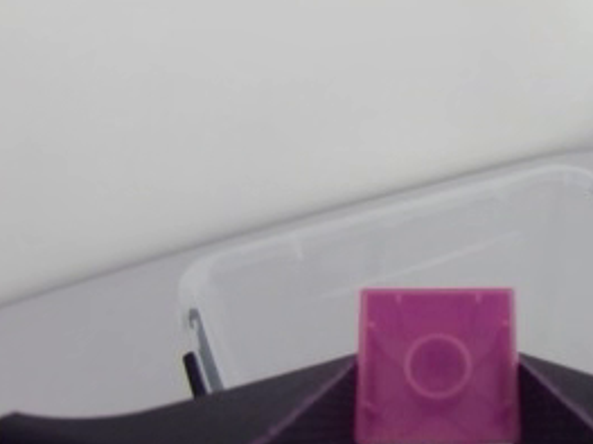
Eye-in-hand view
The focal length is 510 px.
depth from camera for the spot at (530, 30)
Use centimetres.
64.5 cm from the camera.
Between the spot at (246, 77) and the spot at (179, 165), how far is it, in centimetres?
Roughly 12.3 cm in a straight line.
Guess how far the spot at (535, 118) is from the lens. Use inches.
Around 28.6 in.
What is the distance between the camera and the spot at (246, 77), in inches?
Roughly 21.8 in.
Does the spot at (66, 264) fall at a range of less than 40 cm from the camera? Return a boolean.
false
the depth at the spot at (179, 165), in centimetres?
I'd say 57.4 cm.
